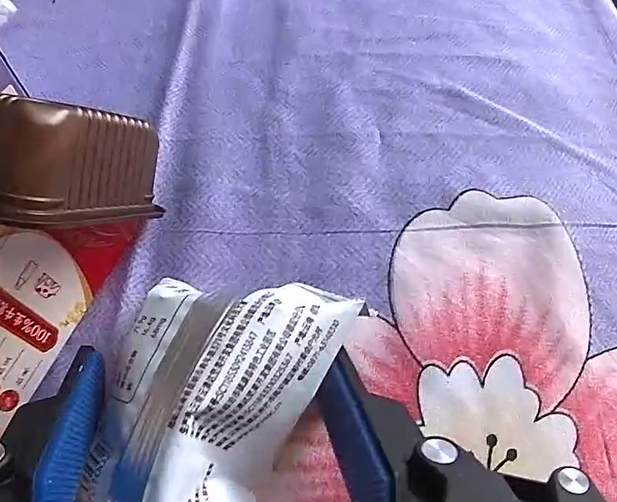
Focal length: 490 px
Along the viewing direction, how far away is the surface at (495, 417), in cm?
Approximately 12.1 cm
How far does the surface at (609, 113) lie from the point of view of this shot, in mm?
Approximately 166 mm
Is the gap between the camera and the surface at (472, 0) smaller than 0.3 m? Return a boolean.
True
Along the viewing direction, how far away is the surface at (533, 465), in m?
Approximately 0.114 m
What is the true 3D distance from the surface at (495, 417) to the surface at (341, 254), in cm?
Approximately 6.4 cm
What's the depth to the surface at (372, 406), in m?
Approximately 0.093 m
